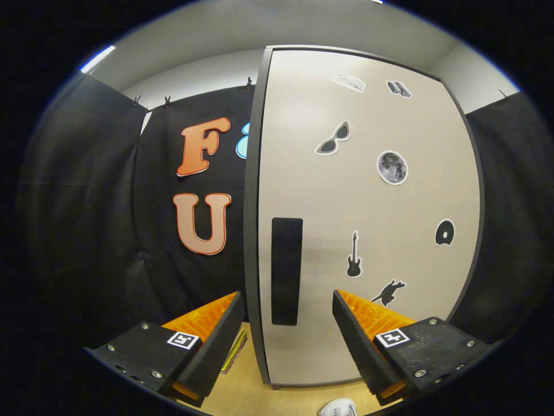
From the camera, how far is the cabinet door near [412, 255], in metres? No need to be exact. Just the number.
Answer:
0.21
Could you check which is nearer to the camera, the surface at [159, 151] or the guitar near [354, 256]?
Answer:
guitar near [354, 256]
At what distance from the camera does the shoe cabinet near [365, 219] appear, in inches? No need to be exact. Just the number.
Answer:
9
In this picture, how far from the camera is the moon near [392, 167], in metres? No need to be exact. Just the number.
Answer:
0.22
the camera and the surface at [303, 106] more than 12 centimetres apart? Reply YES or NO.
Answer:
YES
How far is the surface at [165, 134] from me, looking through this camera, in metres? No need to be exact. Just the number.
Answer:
0.81
